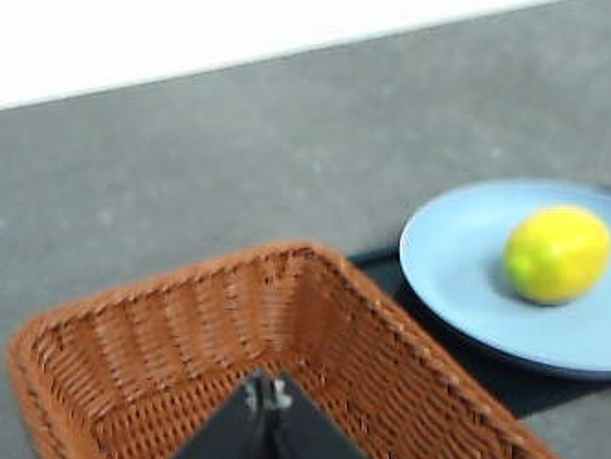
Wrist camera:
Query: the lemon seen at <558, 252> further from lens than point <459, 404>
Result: yes
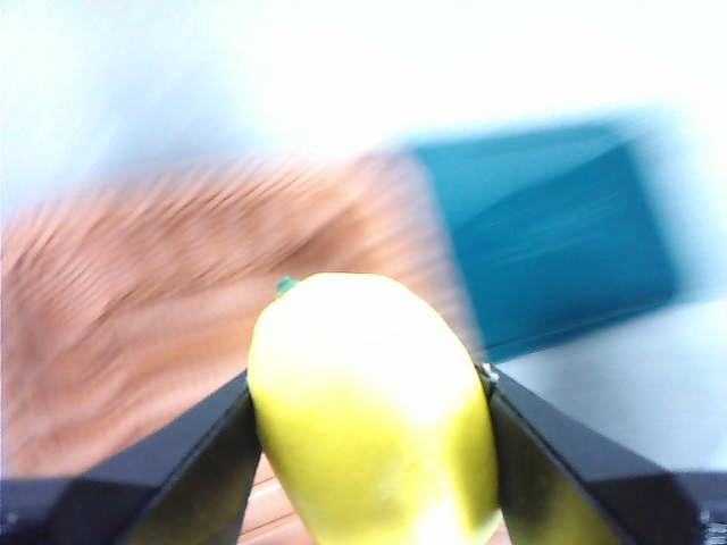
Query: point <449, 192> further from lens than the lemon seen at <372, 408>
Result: yes
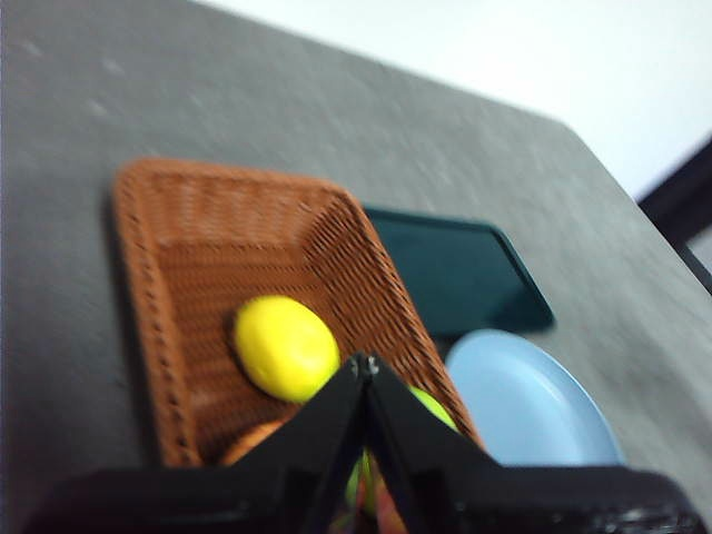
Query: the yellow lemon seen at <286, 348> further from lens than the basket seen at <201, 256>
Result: no
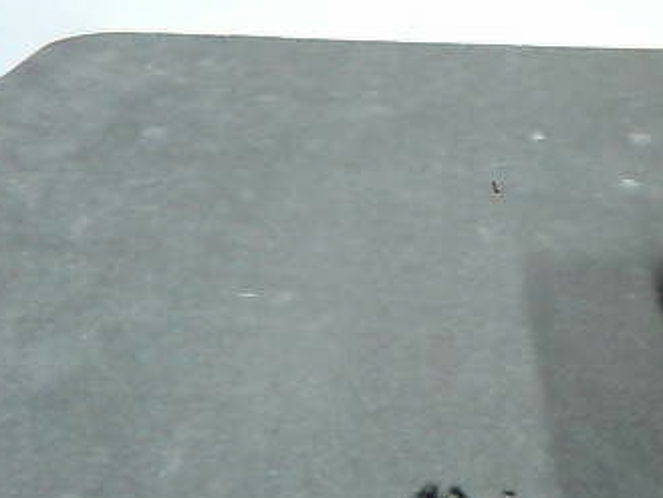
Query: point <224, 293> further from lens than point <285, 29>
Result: no
